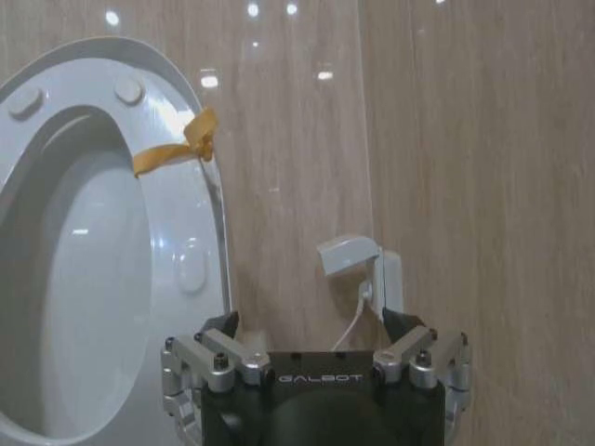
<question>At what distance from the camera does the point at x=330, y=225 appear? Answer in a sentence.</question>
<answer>The photo places the point at x=330, y=225 at a depth of 676 millimetres.</answer>
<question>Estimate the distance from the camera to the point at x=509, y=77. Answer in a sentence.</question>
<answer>The z-distance from the camera to the point at x=509, y=77 is 315 millimetres.</answer>
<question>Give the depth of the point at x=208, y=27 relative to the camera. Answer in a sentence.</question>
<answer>The estimated depth of the point at x=208, y=27 from the camera is 702 millimetres.</answer>
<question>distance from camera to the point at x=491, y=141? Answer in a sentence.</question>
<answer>Measured from the camera, the point at x=491, y=141 is 342 millimetres away.</answer>
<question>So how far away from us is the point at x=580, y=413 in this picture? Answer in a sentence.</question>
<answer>The scene depth at the point at x=580, y=413 is 258 millimetres.</answer>
